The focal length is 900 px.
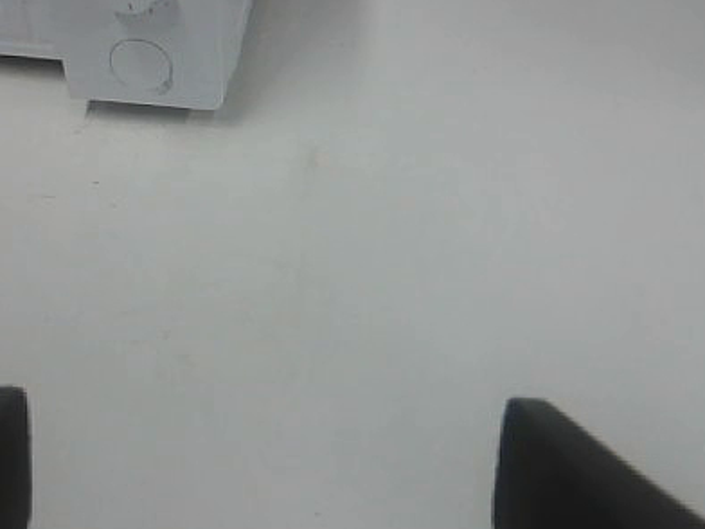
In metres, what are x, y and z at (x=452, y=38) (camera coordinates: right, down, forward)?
(0.066, -0.150, 0.598)

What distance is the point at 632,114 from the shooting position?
0.562 metres

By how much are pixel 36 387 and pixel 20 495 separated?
311mm

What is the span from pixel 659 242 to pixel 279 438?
9.18 inches

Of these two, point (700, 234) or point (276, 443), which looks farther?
point (700, 234)

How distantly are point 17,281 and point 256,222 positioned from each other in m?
0.127

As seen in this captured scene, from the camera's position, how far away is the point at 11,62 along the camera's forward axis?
0.547 m

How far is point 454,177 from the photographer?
514 mm

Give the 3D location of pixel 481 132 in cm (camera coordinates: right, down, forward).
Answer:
(7.6, -7.9, 54.1)

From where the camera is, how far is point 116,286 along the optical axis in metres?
0.444

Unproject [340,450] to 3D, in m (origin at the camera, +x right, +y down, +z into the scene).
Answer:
(-0.005, 0.081, 0.399)

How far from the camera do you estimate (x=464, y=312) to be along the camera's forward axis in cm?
45.4

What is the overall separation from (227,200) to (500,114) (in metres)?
0.179

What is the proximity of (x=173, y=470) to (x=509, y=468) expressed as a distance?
288mm

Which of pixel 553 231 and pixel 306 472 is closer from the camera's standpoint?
pixel 306 472

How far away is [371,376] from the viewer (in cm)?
42.4

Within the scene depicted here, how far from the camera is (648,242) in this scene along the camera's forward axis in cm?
49.5

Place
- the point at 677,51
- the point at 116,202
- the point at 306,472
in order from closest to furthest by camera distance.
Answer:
the point at 306,472 → the point at 116,202 → the point at 677,51

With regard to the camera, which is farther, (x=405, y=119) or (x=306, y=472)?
(x=405, y=119)

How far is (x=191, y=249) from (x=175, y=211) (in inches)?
1.15

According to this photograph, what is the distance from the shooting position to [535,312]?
1.500 ft

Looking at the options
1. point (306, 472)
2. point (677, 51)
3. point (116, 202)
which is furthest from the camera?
point (677, 51)

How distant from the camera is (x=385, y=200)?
499 millimetres
